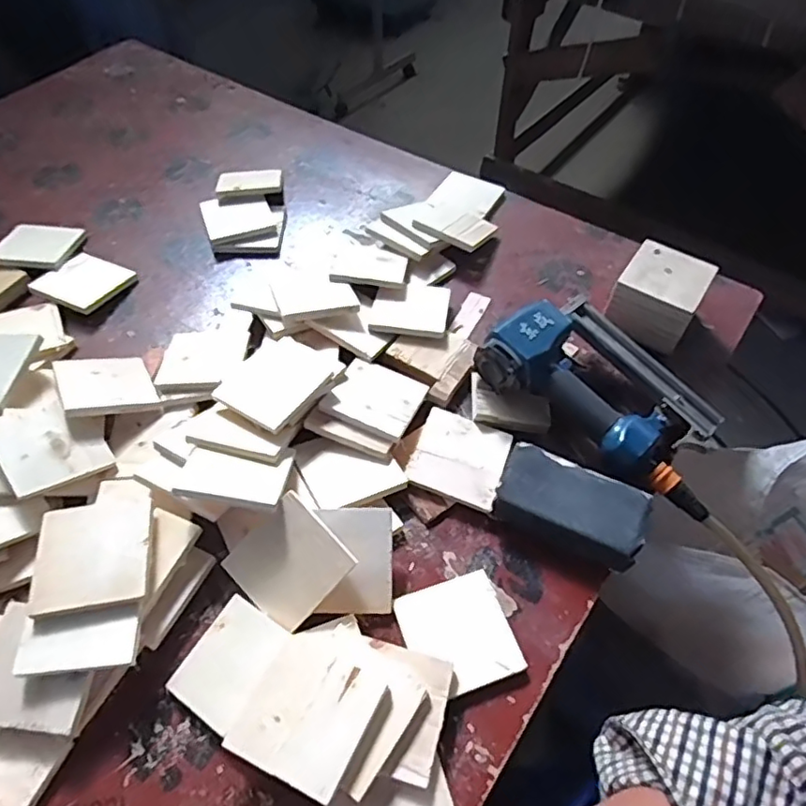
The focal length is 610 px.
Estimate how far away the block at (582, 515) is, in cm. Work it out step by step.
Opposite edges: (500, 478), (645, 540)
Physical size ≈ 15.1 cm
Apparent size = sqrt((645 - 500)^2 + (540 - 478)^2) = 158 px
Distance = focal length * physical size / apparent size = 610 * 15.1 / 158 = 58.3 cm
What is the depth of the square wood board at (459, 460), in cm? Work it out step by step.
Opposite edges: (416, 443), (501, 476)
Physical size ≈ 9.4 cm
Apparent size = sqrt((501 - 416)^2 + (476 - 443)^2) = 91 px
Distance = focal length * physical size / apparent size = 610 * 9.4 / 91 = 63.0 cm
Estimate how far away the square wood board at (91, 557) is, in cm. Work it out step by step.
Opposite edges: (104, 482), (103, 606)
Physical size ≈ 10.4 cm
Apparent size = sqrt((104 - 103)^2 + (606 - 482)^2) = 124 px
Distance = focal length * physical size / apparent size = 610 * 10.4 / 124 = 51.2 cm
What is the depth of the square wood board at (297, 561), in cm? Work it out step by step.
Opposite edges: (250, 601), (326, 526)
Physical size ≈ 9.4 cm
Apparent size = sqrt((326 - 250)^2 + (601 - 526)^2) = 107 px
Distance = focal length * physical size / apparent size = 610 * 9.4 / 107 = 53.6 cm
